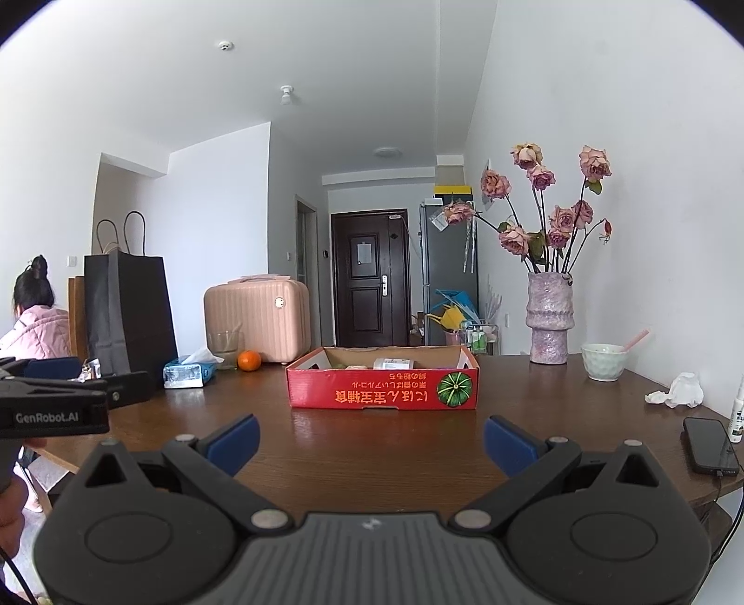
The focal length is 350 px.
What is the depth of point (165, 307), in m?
0.77
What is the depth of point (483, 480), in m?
0.33
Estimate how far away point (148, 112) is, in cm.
212.7
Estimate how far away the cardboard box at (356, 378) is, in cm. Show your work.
Physical size ~ 31.6 cm
Opposite edges: (287, 379), (478, 377)
Size in pixels = sqrt((478 - 287)**2 + (379 - 377)**2) = 191 px
Distance = focal length * physical size / size in pixels = 350 * 31.6 / 191 = 57.9 cm
